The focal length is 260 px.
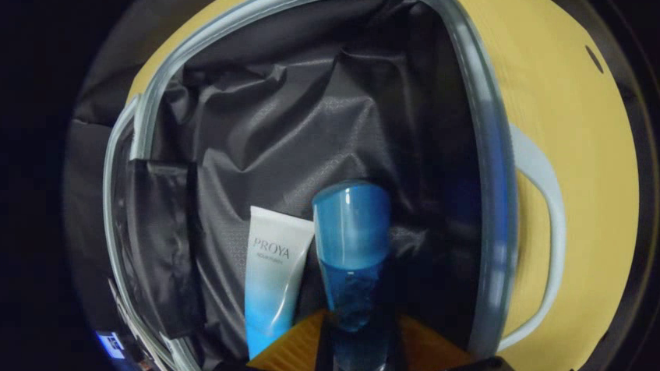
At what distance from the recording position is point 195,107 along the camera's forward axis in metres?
0.208

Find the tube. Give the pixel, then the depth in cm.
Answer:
(272, 267), 16.1 cm

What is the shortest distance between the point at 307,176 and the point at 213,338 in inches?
7.50

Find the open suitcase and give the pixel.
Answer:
(483, 173)

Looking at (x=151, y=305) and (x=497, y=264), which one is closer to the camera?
(x=497, y=264)

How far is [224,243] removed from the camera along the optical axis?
180 millimetres

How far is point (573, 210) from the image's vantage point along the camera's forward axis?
5.84 inches

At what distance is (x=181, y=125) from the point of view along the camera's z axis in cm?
20.8

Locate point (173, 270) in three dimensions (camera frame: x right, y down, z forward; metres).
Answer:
(-0.132, 0.073, 0.171)

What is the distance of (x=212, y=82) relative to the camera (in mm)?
205

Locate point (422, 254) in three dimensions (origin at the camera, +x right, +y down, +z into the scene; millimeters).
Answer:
(54, 45, 138)

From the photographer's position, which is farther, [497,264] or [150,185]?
[150,185]

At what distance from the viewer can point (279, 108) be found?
0.596ft

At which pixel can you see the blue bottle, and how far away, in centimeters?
(351, 267), 10.8 centimeters

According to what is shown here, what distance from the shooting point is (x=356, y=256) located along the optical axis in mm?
107

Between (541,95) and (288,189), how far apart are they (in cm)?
24.2

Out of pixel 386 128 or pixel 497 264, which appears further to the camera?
pixel 386 128

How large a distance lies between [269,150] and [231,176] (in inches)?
1.52

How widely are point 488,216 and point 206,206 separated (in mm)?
195

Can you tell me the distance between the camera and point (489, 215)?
9.1cm
